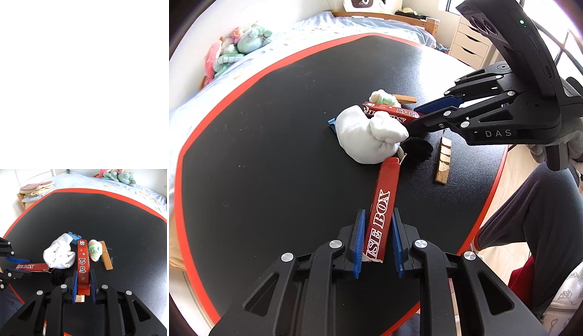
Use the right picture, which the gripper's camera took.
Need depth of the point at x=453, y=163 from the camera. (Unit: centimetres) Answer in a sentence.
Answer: Relative to the camera, the point at x=453, y=163 sits at a depth of 15.9 centimetres.
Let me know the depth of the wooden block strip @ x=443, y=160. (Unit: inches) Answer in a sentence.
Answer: The wooden block strip @ x=443, y=160 has a depth from the camera of 6.1 inches.
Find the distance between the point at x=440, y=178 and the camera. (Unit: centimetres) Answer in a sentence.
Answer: The camera is separated from the point at x=440, y=178 by 14.7 centimetres.
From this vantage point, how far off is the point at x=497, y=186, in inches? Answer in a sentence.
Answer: The distance from the camera to the point at x=497, y=186 is 5.9 inches.
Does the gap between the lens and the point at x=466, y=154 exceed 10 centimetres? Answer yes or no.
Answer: yes
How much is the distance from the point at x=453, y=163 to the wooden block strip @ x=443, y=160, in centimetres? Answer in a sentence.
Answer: Measured in 3D, the distance from the point at x=453, y=163 to the wooden block strip @ x=443, y=160 is 1.5 centimetres.
